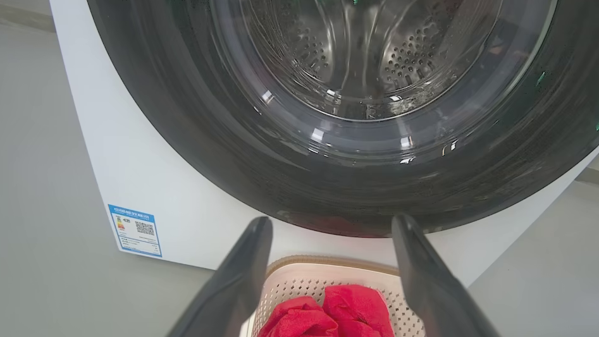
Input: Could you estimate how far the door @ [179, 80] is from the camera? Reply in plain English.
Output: Somewhere near 29.2 centimeters.
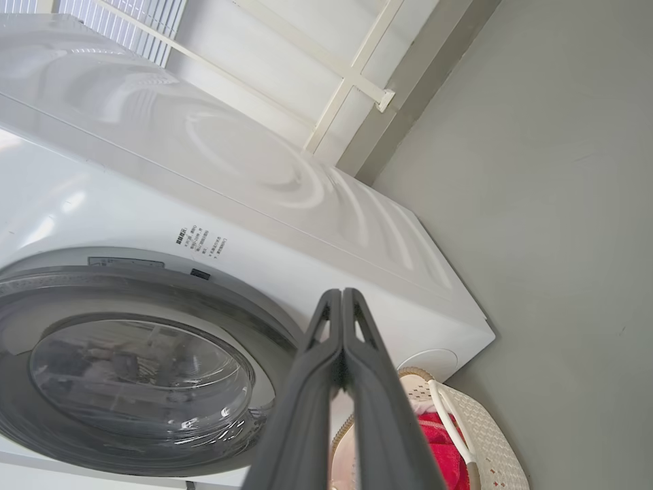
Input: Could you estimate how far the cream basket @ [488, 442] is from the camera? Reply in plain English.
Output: Somewhere near 39.8 centimeters.
